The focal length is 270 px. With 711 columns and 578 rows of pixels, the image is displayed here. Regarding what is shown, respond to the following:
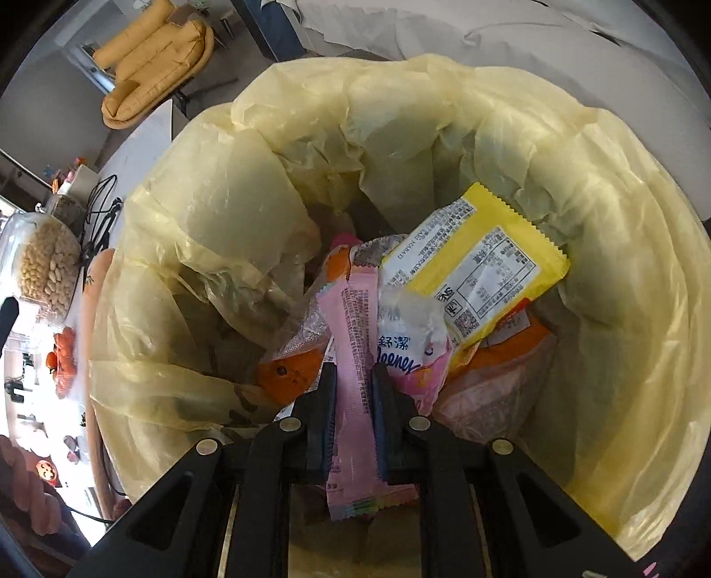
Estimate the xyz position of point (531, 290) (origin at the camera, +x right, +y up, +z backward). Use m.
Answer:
(0.076, 0.005, -0.099)

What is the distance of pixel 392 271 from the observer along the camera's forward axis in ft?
0.401

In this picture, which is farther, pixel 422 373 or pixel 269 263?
pixel 269 263

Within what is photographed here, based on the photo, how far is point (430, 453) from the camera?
0.208 ft

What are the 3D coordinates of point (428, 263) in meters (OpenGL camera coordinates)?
(0.033, 0.017, -0.117)

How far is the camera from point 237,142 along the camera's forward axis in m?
0.094

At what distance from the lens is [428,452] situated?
0.064 metres

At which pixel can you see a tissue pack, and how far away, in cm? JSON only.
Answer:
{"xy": [409, 351], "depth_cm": 10.4}

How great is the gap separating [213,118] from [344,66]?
0.065 metres

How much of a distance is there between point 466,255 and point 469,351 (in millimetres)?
41

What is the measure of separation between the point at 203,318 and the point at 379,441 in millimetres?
95

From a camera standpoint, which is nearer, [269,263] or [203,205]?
[203,205]

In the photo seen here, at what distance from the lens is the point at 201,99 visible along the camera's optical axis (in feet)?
4.229

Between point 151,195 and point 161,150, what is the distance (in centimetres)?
49.0

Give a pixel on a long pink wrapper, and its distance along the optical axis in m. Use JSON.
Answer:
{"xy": [351, 320], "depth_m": 0.109}

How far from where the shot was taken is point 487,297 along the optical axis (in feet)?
0.343

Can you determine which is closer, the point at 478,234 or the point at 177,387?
the point at 177,387

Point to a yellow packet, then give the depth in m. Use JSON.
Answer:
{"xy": [480, 267], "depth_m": 0.108}

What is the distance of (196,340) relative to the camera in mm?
114

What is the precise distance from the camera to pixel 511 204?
10.4cm

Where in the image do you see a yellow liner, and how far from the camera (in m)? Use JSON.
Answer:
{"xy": [400, 111], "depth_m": 0.096}
